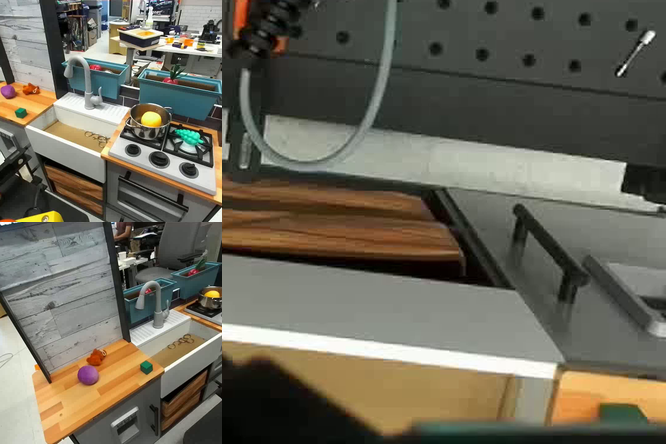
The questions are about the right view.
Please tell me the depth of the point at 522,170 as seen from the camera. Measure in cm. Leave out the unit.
130.9
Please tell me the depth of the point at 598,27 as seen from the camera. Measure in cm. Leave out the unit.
49.4
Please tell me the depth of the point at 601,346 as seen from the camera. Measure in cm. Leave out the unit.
80.5
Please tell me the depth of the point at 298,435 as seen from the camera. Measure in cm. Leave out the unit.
8.6
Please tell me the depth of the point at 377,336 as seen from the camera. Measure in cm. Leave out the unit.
73.4
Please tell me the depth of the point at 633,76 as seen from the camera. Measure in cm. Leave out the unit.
50.9
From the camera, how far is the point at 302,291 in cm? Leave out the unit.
79.2
